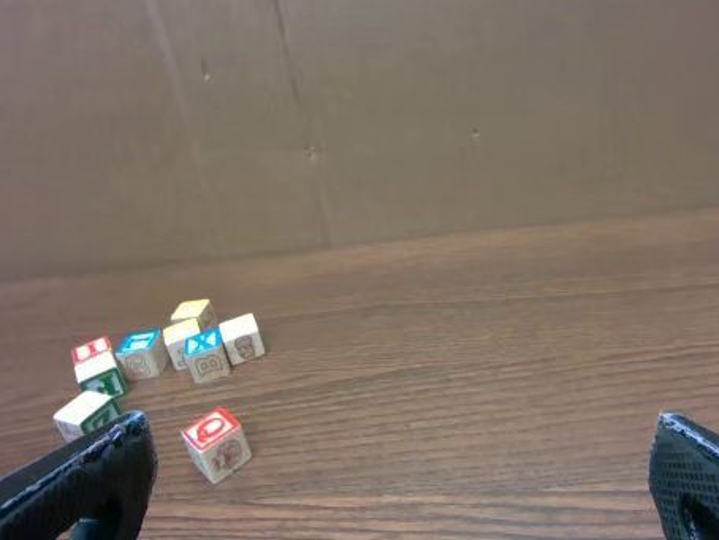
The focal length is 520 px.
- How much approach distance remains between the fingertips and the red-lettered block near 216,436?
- 7.1 inches
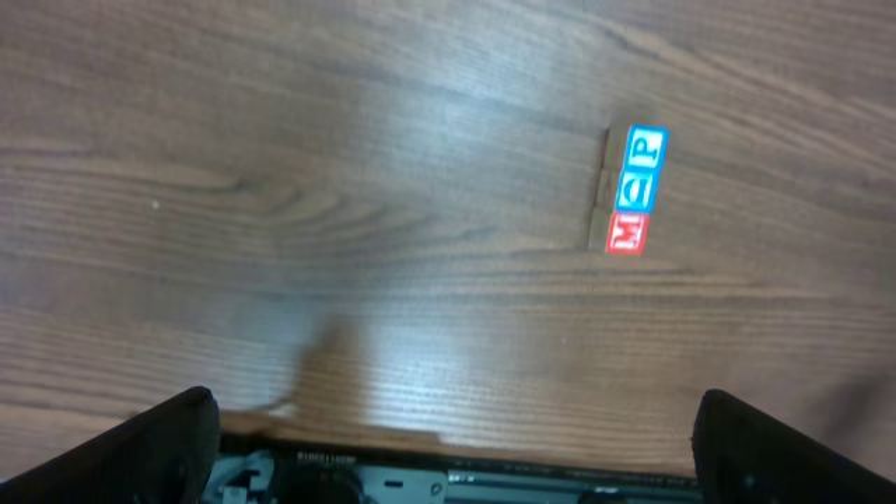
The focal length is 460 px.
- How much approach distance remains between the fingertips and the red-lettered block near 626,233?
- 9.3 inches
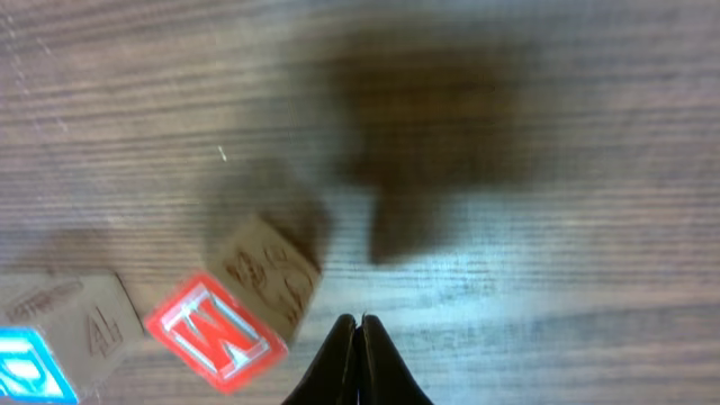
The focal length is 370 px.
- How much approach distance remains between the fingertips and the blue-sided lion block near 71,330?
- 0.6 inches
